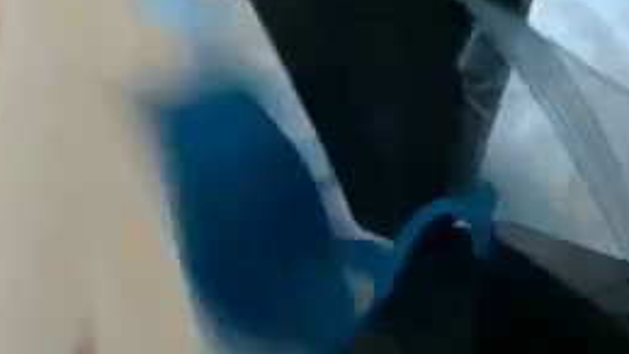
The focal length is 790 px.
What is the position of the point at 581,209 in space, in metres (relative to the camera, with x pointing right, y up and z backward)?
(0.078, -0.010, -0.224)

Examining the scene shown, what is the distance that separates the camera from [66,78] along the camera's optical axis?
10.53 inches

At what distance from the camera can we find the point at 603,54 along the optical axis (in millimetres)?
236

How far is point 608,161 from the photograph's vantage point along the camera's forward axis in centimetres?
22.7

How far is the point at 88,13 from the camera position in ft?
0.900

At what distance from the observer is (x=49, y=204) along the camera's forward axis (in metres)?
0.255

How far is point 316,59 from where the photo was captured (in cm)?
9.2

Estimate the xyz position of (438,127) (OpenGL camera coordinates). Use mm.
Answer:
(15, 6, -92)

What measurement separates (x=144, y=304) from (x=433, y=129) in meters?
0.166

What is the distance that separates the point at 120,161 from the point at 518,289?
0.191 meters

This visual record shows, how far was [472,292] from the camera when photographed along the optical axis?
0.081m

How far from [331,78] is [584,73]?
0.166 meters

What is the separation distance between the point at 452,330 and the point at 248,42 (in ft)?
0.656

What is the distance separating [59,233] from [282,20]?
0.584 feet

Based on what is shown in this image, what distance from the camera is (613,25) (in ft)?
0.783

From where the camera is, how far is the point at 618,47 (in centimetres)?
23.6

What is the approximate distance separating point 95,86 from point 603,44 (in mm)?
165

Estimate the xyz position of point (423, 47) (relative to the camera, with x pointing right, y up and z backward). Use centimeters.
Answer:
(1.2, 1.4, -8.5)
